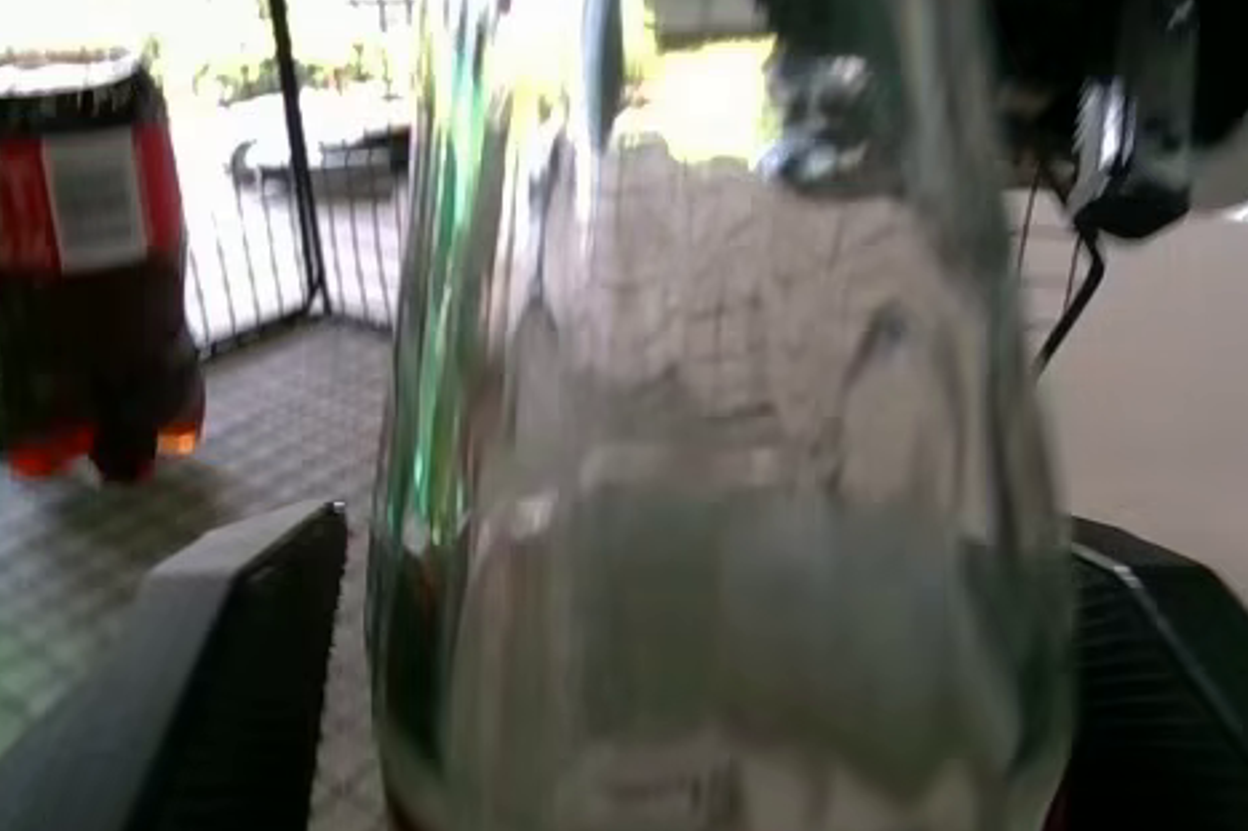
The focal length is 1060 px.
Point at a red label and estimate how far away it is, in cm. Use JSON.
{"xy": [68, 204], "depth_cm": 26.6}
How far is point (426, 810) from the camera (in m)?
0.069
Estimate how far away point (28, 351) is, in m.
0.283
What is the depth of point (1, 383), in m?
0.289
